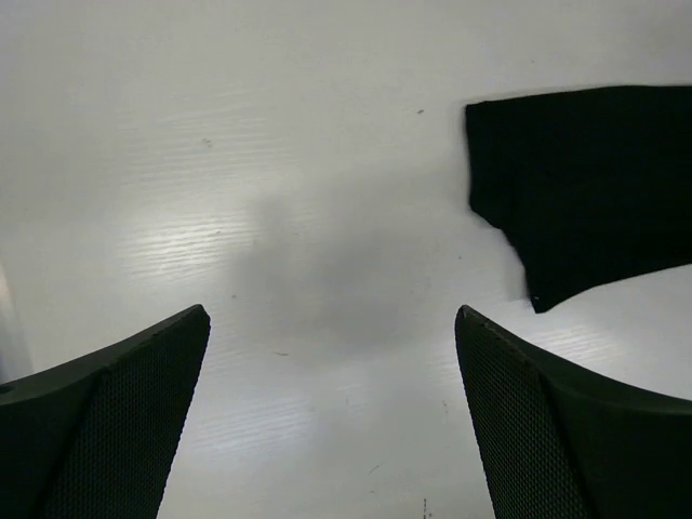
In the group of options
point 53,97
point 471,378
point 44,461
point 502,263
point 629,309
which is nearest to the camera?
point 44,461

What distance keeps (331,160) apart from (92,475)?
0.275 m

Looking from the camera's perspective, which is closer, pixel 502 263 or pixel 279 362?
pixel 279 362

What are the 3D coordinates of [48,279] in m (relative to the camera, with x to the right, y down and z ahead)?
(-0.211, 0.011, 0.297)

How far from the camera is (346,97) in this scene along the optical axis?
1.065 ft

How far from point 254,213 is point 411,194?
0.124 meters

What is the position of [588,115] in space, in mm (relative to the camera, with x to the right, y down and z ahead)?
(207, -127, 359)

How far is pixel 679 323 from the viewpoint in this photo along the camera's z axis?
0.395m

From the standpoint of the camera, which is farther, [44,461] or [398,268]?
[398,268]

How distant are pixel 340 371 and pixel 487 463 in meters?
0.233

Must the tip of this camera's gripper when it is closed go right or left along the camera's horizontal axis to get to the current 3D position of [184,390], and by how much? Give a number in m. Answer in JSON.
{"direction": "left", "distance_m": 0.042}

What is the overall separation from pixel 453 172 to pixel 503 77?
0.089 meters

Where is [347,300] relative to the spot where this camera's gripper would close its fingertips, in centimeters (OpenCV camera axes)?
(0.7, 1.2, 18.7)

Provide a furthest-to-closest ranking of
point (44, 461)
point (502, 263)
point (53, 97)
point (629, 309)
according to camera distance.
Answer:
point (629, 309) > point (502, 263) > point (53, 97) > point (44, 461)

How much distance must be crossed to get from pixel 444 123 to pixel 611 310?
0.745 feet

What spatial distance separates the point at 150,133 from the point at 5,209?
0.362ft

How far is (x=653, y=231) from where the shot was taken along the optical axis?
1.234ft

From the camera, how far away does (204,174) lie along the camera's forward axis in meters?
0.311

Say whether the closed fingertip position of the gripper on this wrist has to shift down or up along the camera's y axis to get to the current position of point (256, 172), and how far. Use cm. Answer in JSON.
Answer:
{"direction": "up", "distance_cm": 8.5}

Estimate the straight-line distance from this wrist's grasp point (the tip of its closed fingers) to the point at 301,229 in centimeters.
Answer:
18.4

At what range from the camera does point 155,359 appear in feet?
0.354

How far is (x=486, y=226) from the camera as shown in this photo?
0.353m

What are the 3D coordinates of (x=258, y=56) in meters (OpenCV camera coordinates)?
(-0.064, -0.152, 0.311)

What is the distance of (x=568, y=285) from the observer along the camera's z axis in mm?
366

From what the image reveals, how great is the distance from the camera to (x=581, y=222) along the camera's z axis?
362mm

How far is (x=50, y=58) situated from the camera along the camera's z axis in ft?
0.942

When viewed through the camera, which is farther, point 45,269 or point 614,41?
point 614,41
